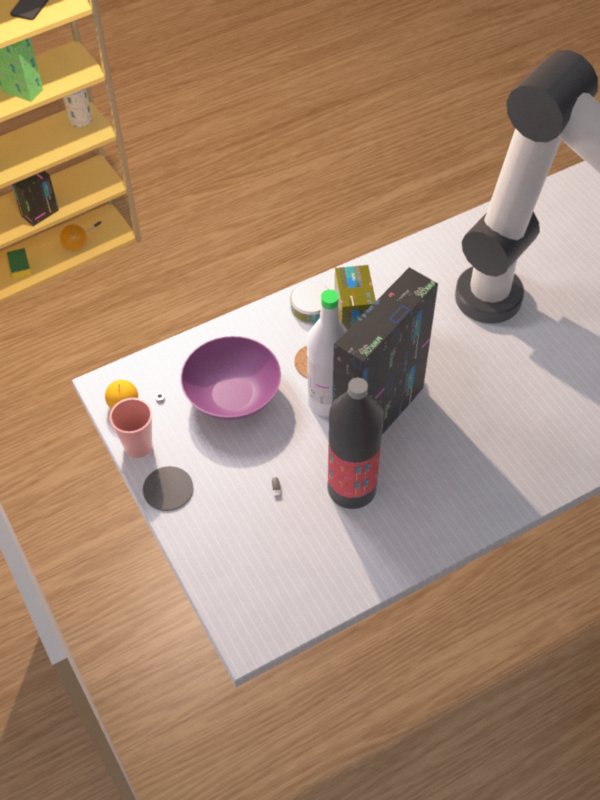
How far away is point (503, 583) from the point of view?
9.137 ft

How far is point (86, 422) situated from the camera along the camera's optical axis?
3084 mm

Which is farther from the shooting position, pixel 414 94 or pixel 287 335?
pixel 414 94

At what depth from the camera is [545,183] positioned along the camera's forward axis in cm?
237.9

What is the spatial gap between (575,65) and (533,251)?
23.45 inches

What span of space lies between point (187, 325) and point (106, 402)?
4.235 feet

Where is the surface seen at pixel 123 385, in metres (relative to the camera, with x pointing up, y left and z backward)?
(0.027, 0.325, -2.006)

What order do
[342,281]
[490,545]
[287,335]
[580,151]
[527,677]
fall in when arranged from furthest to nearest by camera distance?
[527,677]
[287,335]
[342,281]
[490,545]
[580,151]

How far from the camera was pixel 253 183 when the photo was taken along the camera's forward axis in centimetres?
363.0

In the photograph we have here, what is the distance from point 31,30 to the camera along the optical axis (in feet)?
8.970

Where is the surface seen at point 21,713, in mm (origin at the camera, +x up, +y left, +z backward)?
(-751, 666, -2602)

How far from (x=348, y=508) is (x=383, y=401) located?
0.652 feet

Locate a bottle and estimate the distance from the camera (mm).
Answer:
(354,446), 1750 mm

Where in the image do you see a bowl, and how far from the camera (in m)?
(230, 377), 2.079 m

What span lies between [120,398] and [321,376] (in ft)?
1.231

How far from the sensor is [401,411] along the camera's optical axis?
2024mm

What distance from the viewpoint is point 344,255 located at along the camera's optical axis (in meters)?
3.442

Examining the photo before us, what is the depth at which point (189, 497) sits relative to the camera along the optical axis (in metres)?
1.929

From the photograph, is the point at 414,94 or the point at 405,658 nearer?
the point at 405,658
